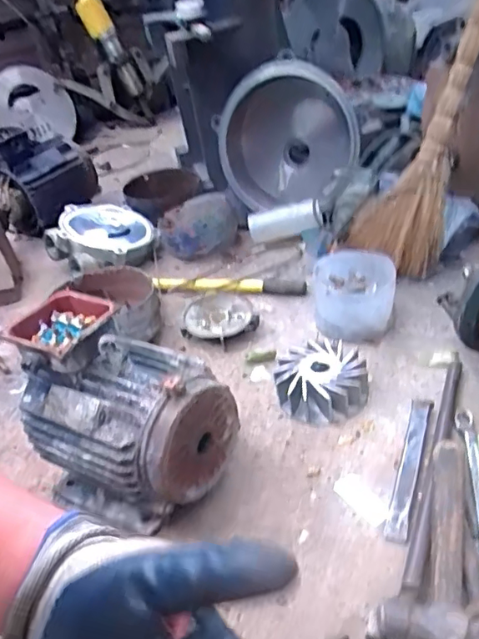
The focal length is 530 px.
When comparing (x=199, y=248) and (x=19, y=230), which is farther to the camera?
(x=19, y=230)

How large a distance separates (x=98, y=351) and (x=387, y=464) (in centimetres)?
40.6

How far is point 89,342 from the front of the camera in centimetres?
62.6

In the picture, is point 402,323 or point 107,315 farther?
point 402,323

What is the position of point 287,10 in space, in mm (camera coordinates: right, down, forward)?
(144, -862, 1631)

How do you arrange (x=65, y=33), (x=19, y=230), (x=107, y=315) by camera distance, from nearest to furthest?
(x=107, y=315) → (x=19, y=230) → (x=65, y=33)

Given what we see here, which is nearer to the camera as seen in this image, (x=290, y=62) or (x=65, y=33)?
(x=290, y=62)

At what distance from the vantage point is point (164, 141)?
1964 millimetres

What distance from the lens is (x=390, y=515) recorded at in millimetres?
629

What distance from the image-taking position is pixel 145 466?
601mm

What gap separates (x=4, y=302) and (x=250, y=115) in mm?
705

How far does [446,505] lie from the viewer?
1.895 feet

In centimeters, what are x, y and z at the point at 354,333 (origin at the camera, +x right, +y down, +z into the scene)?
(20.7, 2.6, 94.3)

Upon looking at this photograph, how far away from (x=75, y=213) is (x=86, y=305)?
687 millimetres

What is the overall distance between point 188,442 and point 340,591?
248mm

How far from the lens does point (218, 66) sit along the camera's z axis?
1.347 m

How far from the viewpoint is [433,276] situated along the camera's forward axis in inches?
41.28

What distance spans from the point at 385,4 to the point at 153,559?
1.932 m

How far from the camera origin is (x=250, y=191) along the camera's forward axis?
4.666 feet

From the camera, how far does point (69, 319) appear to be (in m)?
0.693

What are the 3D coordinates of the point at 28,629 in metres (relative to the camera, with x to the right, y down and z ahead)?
(-0.107, 0.157, 0.261)

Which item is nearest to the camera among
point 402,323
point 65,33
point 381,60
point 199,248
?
point 402,323

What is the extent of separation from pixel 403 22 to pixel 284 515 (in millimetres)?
1642
